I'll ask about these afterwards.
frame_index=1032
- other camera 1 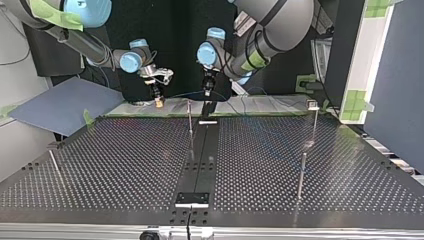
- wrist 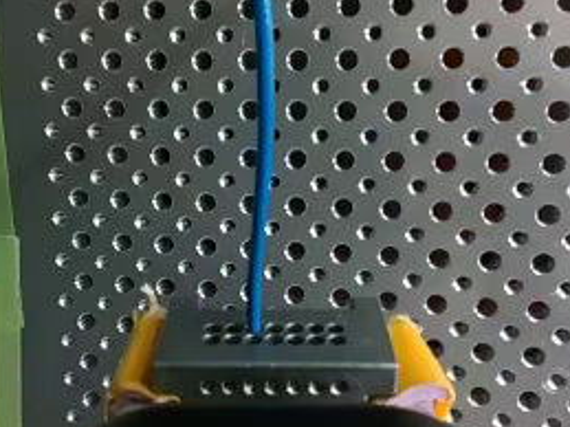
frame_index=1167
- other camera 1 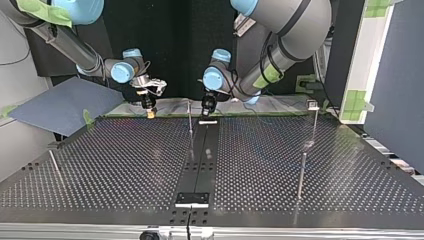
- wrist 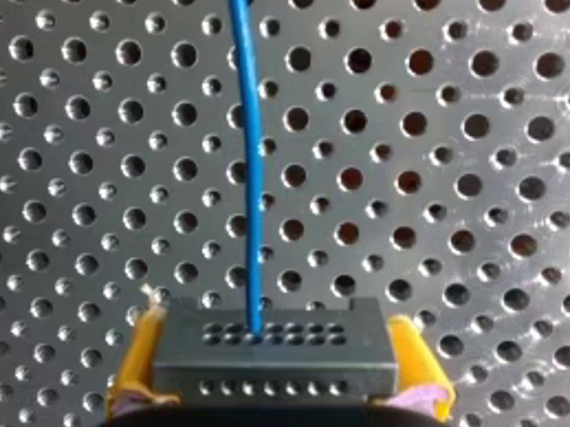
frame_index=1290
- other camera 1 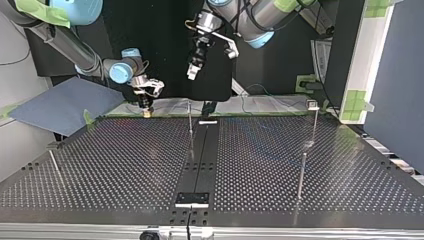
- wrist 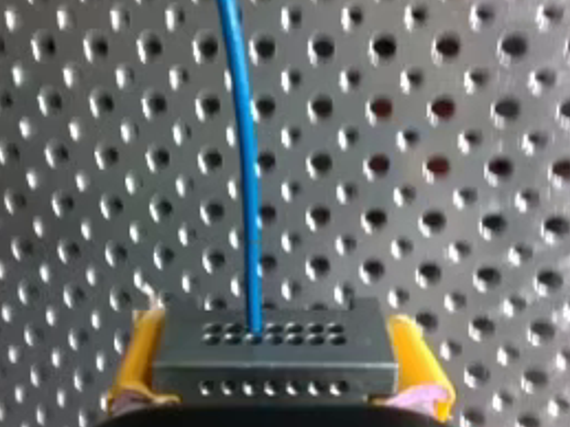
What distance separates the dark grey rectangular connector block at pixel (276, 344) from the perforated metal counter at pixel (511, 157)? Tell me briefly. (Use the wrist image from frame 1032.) Close to 0.185 m.
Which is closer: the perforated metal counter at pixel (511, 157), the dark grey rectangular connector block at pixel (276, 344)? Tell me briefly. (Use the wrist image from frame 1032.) Going with the dark grey rectangular connector block.
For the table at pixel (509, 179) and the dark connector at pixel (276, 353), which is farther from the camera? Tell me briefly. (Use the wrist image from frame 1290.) Probably the table.
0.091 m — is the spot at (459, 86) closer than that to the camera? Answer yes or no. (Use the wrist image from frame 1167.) no
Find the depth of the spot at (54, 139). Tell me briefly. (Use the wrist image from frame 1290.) Roughly 0.250 m from the viewpoint.
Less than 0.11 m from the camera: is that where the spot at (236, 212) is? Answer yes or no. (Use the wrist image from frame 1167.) no
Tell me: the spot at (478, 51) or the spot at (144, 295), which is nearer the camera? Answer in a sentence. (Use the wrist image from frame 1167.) That would be the spot at (478, 51).
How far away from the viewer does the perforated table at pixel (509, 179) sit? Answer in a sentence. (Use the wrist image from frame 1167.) I'd estimate 0.229 m.
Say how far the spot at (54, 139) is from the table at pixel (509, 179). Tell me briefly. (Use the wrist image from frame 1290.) Estimated: 0.165 m.
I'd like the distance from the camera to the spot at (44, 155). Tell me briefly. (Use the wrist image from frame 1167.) Roughly 0.248 m.
